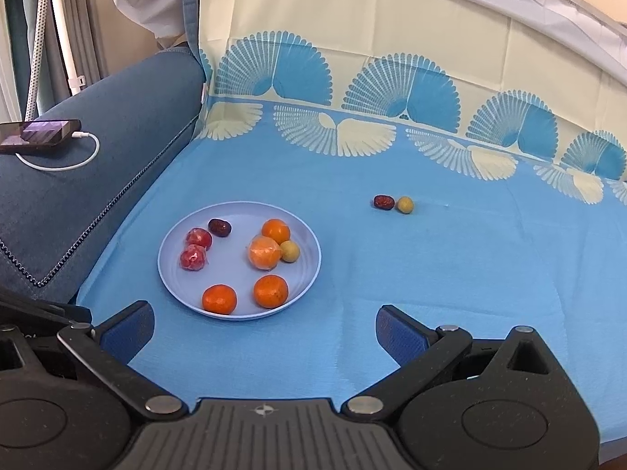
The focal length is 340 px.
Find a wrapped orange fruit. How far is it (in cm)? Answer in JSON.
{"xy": [264, 252], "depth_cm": 40.8}
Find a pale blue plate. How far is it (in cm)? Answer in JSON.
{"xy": [173, 280], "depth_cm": 40.3}
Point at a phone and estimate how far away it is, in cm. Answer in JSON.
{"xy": [27, 136], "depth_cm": 36.4}
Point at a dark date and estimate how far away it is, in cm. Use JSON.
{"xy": [220, 226], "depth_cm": 46.0}
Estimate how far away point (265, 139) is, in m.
0.692
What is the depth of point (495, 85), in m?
0.605
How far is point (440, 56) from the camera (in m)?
0.614
